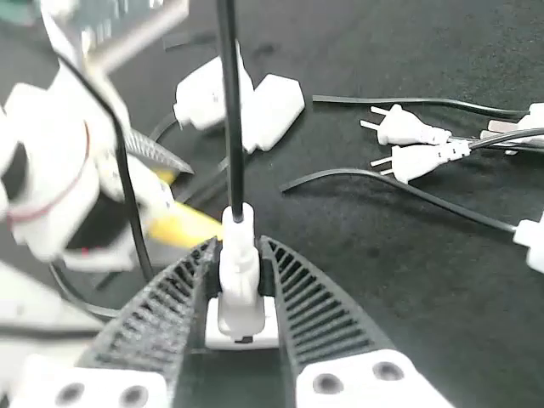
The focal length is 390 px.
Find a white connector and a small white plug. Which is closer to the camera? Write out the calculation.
White connector: at (529, 231), depth ≈ 17.5 cm
Small white plug: at (401, 127), depth ≈ 23.0 cm
Comparison: 17.5 < 23.0
Closer: white connector
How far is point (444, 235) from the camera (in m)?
0.197
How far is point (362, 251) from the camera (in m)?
0.207
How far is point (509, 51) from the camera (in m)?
0.253
